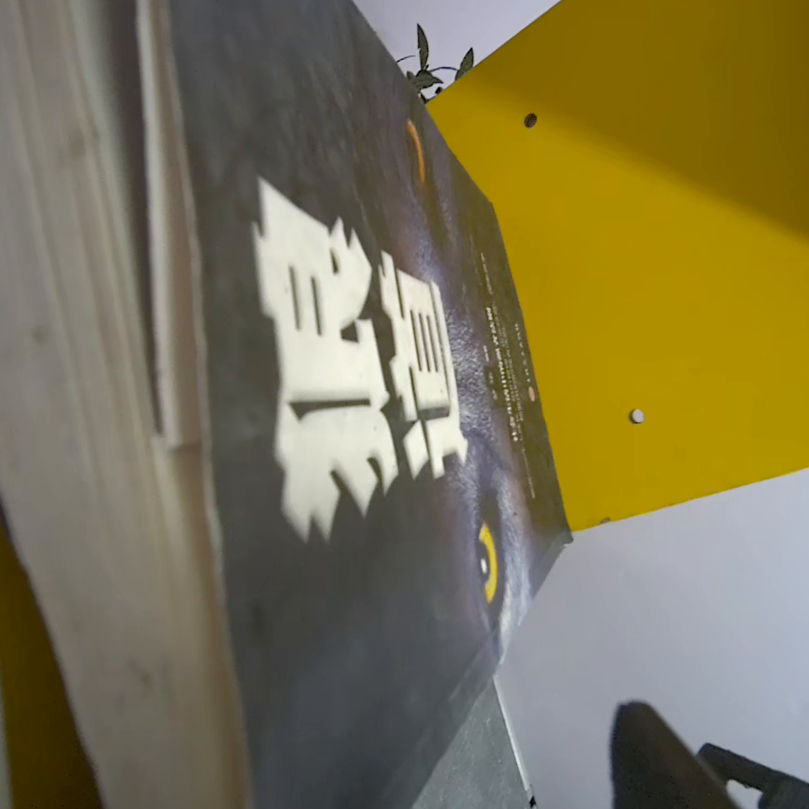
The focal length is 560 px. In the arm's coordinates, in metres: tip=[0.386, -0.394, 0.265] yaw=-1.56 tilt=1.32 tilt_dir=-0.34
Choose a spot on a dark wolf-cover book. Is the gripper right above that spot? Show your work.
Dark wolf-cover book: at (342, 362)
Where the gripper would land: (411, 745)
Offset right in the picture ≈ -0.035 m
Offset up in the picture ≈ 0.049 m
Picture right, in the arm's axes = (cos(yaw), sin(yaw)) = (cos(-1.56), sin(-1.56)) = (0.011, -1.000)
Picture up, in the arm's axes = (-sin(yaw), cos(yaw)) = (1.000, 0.011)
Move = offset right × picture right + offset up × picture up = -0.035 × (0.011, -1.000) + 0.049 × (1.000, 0.011) = (0.049, 0.036) m
Goal = tip + move = (0.386, -0.394) + (0.049, 0.036) = (0.435, -0.358) m
Length of the move = √(0.049² + 0.036²) = 0.061 m
Lined up (within 0.02 m)? 0.061 ≥ 0.02, so no
